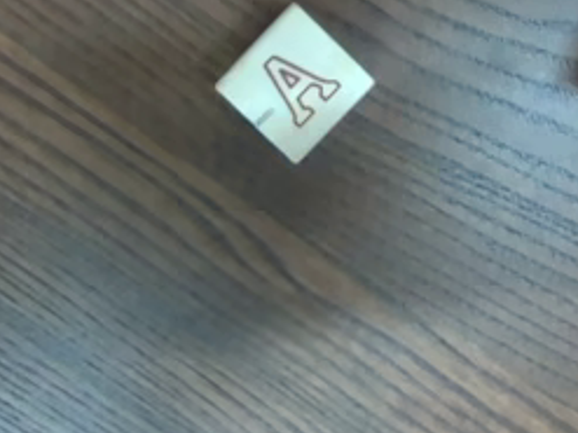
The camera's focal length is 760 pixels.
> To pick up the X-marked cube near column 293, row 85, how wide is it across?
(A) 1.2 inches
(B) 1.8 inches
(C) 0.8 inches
A
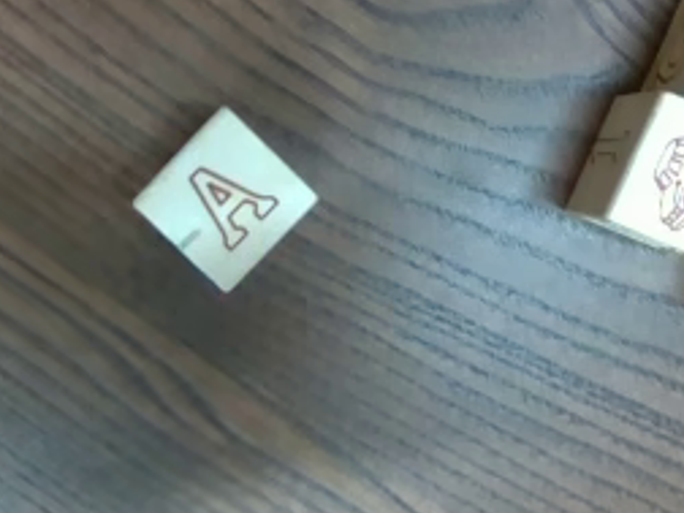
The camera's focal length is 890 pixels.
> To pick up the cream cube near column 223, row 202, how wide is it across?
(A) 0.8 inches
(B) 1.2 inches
B
